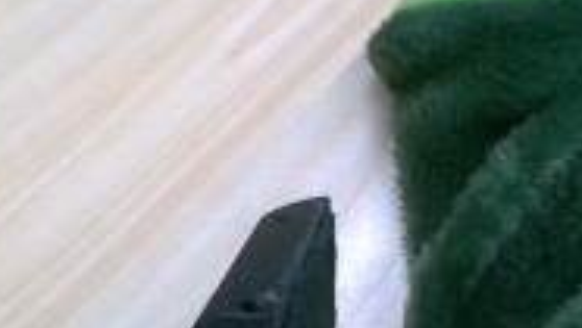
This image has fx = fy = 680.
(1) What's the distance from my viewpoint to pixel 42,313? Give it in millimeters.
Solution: 156 mm
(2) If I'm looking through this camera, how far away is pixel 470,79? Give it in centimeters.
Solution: 13.7 cm
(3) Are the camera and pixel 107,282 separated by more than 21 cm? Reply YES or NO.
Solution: NO
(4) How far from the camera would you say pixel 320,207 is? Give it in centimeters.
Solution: 10.1 cm
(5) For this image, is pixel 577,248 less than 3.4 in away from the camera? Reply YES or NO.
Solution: NO
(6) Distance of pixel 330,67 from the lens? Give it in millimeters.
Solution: 182 mm
